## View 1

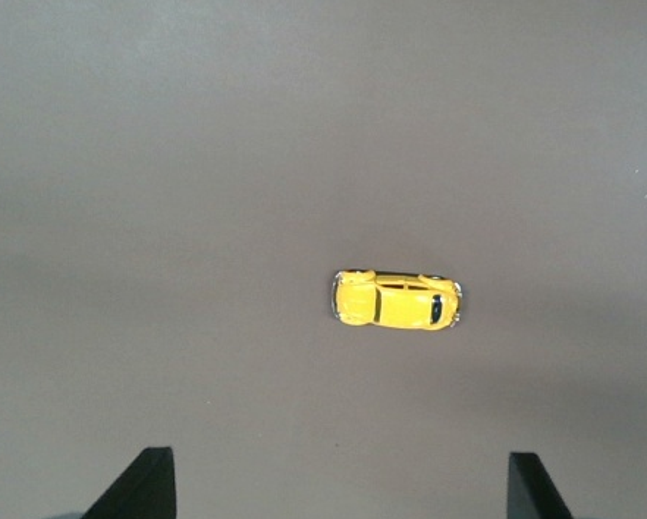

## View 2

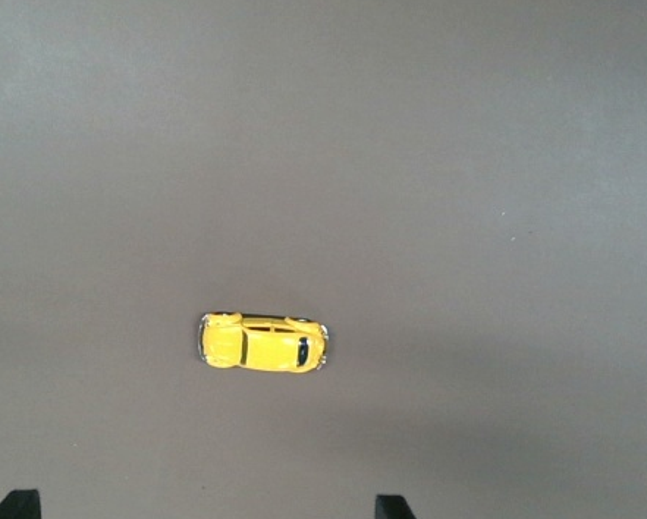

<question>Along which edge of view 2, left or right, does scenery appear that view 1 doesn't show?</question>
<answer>Right.</answer>
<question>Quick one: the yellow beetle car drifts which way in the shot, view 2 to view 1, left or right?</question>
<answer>Right.</answer>
